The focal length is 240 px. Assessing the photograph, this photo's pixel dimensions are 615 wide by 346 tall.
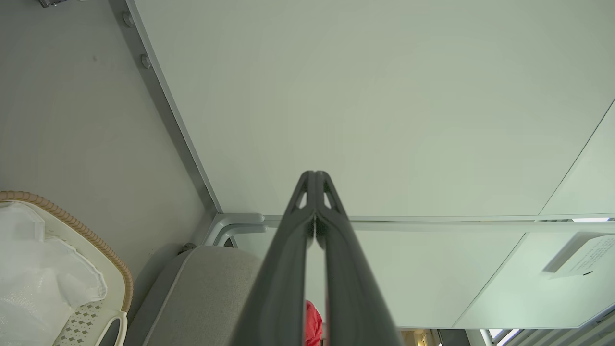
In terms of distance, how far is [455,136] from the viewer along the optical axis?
25.49 inches

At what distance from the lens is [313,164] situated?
0.744 meters

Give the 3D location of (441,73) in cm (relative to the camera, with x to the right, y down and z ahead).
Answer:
(32.5, -26.8, 55.8)

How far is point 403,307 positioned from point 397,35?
1.173 meters

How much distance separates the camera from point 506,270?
92.3cm

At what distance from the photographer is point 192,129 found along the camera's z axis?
2.270 ft

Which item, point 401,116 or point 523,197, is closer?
point 401,116

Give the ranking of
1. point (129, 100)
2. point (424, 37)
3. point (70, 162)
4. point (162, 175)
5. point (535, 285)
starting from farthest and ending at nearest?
point (535, 285) > point (162, 175) > point (129, 100) > point (424, 37) > point (70, 162)

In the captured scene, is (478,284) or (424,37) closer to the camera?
(424,37)

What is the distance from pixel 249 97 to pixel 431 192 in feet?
2.107

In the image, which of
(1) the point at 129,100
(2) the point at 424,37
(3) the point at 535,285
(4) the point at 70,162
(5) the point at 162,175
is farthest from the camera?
(3) the point at 535,285

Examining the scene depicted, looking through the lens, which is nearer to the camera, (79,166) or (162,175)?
(79,166)

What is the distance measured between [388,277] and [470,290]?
38.1 centimetres

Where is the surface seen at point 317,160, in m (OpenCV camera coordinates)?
(0.031, -0.071, 0.738)

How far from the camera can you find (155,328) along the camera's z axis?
0.558 metres

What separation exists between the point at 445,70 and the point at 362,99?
0.204m

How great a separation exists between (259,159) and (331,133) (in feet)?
0.795

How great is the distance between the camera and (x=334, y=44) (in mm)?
548

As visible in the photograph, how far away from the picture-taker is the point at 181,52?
571 millimetres

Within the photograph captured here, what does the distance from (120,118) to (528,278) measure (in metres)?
1.578

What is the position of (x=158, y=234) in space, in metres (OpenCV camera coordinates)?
(-0.447, 0.153, 0.690)

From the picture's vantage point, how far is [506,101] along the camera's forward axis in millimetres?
574

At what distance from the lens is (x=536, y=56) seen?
1.671 feet
